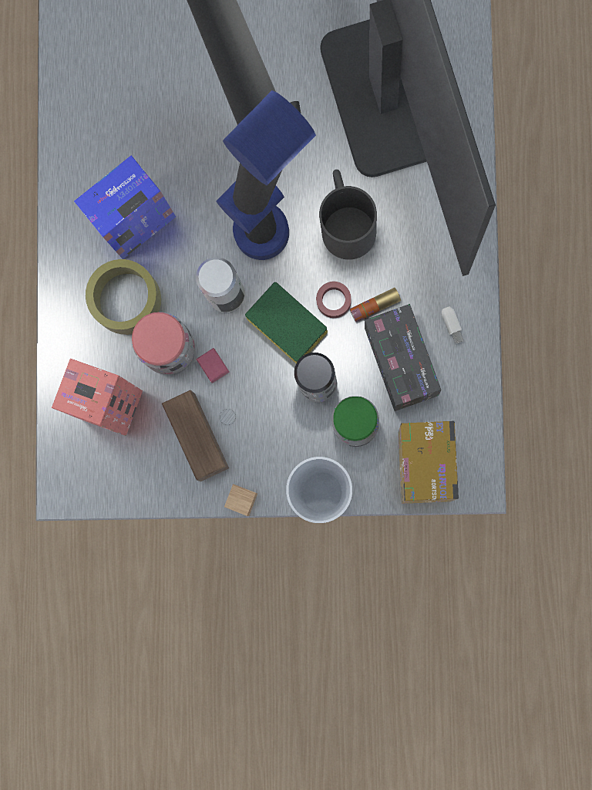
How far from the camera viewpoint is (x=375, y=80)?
1.857 meters

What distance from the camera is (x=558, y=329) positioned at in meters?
2.576

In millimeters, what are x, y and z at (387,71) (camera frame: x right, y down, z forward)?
(117, -414, 1746)

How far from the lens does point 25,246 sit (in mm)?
2646

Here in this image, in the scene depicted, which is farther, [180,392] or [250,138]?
[180,392]

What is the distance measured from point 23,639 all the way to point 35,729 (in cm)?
16.9

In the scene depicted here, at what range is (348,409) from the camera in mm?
1792

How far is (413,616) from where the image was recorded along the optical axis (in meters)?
2.536

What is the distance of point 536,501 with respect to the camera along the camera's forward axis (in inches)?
100.22

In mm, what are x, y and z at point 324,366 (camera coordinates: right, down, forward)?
(36, -37, 1761)

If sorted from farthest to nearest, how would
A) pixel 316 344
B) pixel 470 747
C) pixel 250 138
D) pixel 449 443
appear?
pixel 470 747, pixel 316 344, pixel 449 443, pixel 250 138

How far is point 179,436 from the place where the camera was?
6.050ft

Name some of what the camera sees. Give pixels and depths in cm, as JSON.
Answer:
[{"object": "jar", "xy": [355, 420], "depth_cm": 179.0}, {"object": "box", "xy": [401, 357], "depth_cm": 181.2}]

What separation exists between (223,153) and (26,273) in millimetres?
828

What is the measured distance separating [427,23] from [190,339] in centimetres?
60.3

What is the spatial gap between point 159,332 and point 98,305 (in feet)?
0.436

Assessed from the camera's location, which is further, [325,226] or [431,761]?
[431,761]

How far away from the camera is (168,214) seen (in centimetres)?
189.5
